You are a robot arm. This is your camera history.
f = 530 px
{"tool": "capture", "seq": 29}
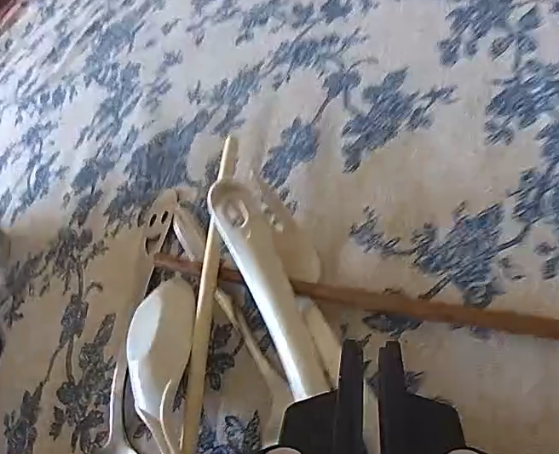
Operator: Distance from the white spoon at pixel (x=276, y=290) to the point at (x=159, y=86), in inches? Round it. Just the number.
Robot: 8
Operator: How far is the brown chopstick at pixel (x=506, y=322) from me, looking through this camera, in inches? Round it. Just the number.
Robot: 5
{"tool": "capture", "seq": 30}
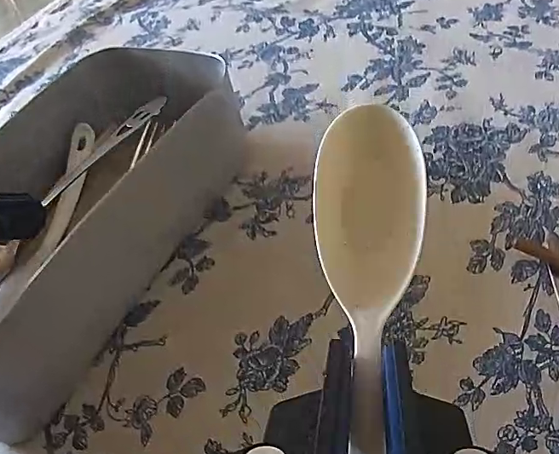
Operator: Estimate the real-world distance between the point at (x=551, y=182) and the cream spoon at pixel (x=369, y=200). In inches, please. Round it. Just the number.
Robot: 5
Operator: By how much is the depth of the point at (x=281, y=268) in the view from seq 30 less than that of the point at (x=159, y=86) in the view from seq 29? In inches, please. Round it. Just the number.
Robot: 3
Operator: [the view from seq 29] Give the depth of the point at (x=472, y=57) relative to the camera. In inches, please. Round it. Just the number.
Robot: 8
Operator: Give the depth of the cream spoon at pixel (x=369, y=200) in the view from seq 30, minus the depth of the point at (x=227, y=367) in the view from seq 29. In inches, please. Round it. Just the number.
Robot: -1
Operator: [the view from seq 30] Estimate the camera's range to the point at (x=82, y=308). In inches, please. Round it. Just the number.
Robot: 8
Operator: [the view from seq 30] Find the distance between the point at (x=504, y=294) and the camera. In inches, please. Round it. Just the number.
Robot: 8
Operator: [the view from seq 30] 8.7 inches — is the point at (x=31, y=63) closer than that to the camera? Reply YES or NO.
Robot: NO
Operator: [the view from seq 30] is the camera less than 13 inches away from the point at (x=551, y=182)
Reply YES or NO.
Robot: YES
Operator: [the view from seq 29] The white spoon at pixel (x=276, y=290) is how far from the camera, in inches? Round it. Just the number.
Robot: 6
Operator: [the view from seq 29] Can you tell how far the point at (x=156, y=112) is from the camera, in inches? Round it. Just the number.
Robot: 11
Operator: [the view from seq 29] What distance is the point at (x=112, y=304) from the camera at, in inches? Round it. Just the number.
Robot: 9
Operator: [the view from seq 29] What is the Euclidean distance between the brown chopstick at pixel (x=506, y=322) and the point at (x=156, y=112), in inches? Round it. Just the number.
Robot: 9
